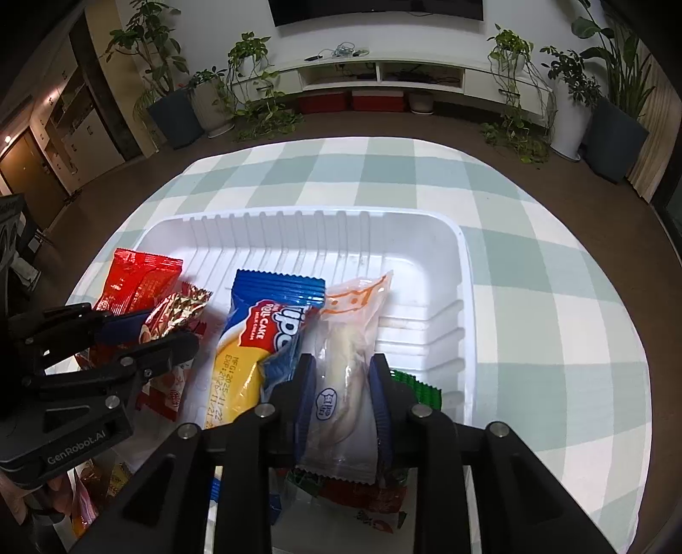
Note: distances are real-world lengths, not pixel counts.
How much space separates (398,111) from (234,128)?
4.170 feet

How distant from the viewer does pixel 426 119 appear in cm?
131.4

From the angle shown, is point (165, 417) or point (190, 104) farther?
point (190, 104)

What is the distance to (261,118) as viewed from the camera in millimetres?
1525

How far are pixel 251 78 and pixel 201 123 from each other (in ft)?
2.070

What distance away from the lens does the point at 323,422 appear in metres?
0.101

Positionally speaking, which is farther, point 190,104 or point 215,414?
point 190,104

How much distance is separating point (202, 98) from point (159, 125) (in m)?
0.570

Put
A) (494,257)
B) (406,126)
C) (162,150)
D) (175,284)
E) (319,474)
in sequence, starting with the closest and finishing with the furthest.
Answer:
(319,474)
(494,257)
(175,284)
(406,126)
(162,150)

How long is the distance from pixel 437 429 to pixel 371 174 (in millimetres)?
229

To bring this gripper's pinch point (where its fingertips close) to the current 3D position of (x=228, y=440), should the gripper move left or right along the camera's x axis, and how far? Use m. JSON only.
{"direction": "left", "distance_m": 0.033}

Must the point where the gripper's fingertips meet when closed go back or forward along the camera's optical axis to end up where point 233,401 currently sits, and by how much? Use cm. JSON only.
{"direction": "back", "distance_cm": 2.8}

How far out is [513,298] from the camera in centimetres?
14.5

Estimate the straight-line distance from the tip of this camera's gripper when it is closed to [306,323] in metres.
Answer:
0.030

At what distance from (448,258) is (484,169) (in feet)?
0.519

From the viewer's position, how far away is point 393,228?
166mm

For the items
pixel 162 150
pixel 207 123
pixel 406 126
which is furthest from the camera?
pixel 162 150

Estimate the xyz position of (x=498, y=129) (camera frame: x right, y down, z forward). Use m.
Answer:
(0.952, -1.011, 1.146)

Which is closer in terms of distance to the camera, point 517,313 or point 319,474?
point 319,474

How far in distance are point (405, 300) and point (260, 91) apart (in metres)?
1.920

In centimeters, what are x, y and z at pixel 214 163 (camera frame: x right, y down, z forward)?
(-18.3, -18.9, 30.7)

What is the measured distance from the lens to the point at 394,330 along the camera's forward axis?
0.484 feet

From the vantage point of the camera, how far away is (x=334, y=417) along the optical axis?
0.331 feet

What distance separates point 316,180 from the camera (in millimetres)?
239

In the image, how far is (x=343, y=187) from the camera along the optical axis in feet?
0.747

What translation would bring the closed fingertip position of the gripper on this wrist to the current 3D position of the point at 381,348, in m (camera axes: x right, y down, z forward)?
(0.021, -0.007, 0.013)

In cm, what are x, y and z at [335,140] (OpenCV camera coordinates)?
(-0.8, -19.1, 28.3)
